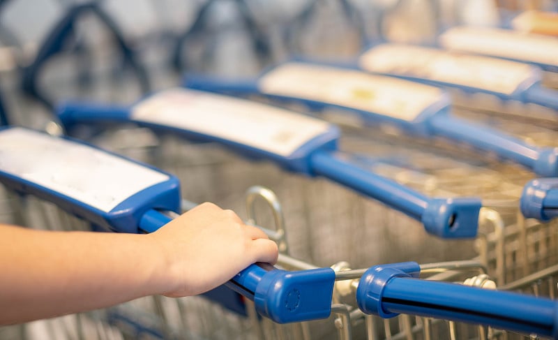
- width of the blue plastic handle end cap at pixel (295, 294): 3.8 centimeters
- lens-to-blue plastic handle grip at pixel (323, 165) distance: 99.0 centimeters
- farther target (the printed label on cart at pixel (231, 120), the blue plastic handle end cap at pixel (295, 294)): the printed label on cart
